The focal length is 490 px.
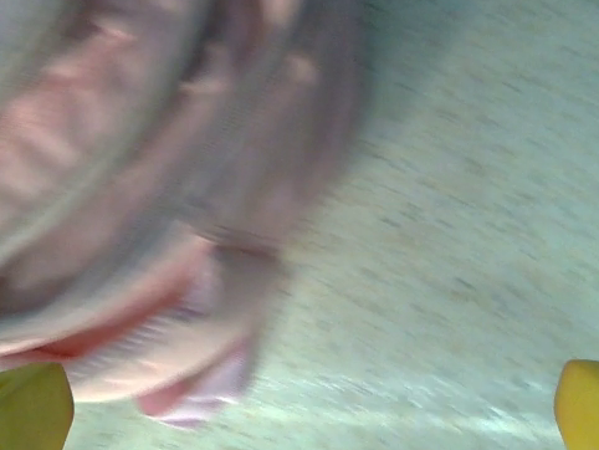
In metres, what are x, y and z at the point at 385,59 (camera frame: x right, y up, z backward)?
(0.036, 0.068, -0.197)

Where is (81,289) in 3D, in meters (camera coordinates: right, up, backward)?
(-0.081, -0.024, -0.183)

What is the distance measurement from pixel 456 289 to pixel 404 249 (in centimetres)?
2.6

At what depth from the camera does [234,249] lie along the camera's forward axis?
177mm

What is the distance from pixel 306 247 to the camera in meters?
0.219

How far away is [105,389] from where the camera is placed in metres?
0.193

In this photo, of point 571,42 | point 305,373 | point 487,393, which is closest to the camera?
point 571,42

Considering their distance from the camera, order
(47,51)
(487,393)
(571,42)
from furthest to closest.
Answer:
(487,393) → (571,42) → (47,51)

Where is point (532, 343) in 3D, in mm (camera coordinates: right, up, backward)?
(90, -46, -187)

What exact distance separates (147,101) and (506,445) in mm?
188

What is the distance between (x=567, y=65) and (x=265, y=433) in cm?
20.5

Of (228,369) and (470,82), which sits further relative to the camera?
(228,369)

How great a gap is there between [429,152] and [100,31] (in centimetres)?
12.7

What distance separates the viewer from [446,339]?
20.0 centimetres

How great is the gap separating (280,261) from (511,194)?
102 millimetres

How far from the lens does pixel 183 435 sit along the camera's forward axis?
10.02 inches

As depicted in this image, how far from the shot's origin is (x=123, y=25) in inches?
5.87

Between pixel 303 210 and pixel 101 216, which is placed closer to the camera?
pixel 101 216

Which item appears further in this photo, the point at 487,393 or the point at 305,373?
the point at 305,373

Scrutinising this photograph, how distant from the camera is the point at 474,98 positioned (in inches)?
7.34

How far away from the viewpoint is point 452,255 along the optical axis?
195 millimetres

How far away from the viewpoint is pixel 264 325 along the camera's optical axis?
231 mm

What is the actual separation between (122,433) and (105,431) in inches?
0.50
